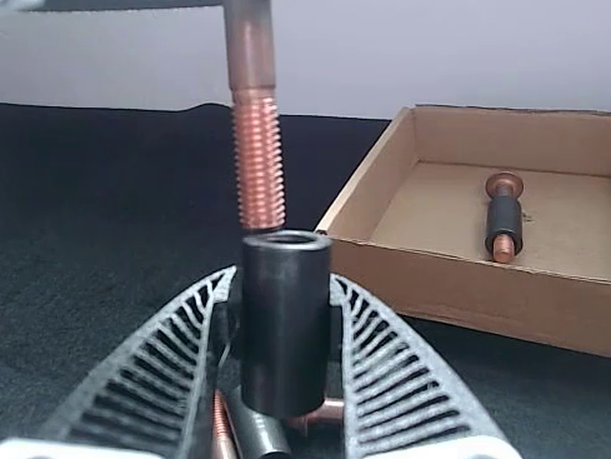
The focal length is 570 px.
Distance from camera to the sleeve at (286, 320): does it exceed 200 millimeters? (Y/N) Answer: N
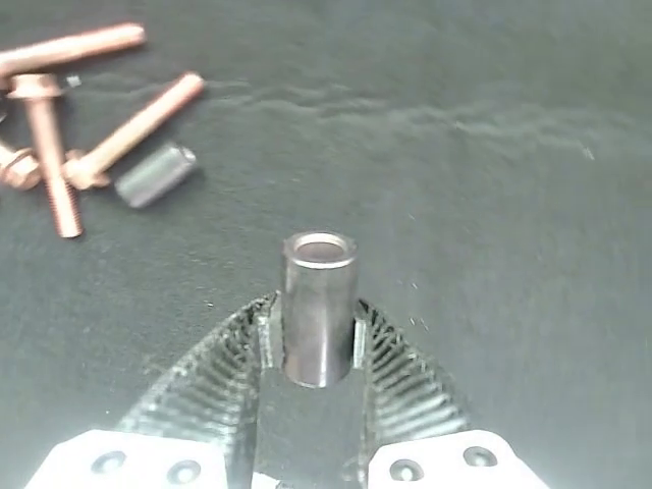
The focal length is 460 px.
Distance from camera to the spot at (262, 263): does it exceed 380 millimeters? (Y/N) Answer: N
